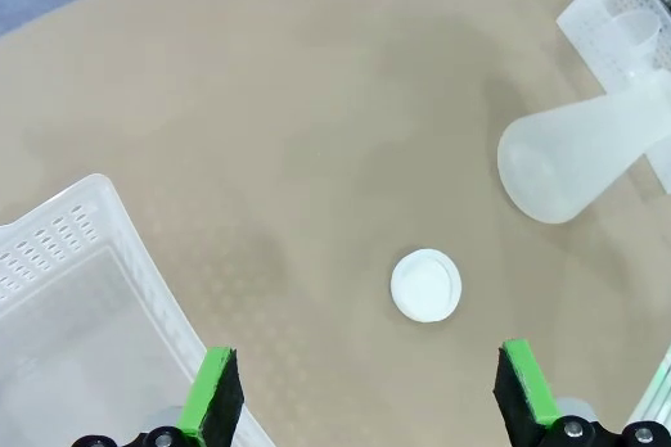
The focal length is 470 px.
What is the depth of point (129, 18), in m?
0.304
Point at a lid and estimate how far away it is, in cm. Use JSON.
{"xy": [426, 285], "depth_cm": 33.7}
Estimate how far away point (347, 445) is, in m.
0.289
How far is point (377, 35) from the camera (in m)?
0.393
